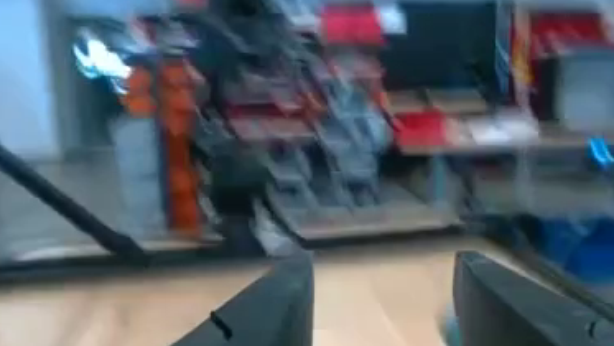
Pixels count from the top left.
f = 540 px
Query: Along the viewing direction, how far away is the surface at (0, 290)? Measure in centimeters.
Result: Somewhere near 69.7 cm.
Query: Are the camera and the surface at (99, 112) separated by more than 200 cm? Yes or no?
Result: yes
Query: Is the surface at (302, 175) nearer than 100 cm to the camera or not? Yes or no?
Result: no
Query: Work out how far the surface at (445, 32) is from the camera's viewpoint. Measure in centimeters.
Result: About 430.8 cm from the camera.
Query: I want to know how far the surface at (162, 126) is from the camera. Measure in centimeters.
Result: About 256.7 cm from the camera.
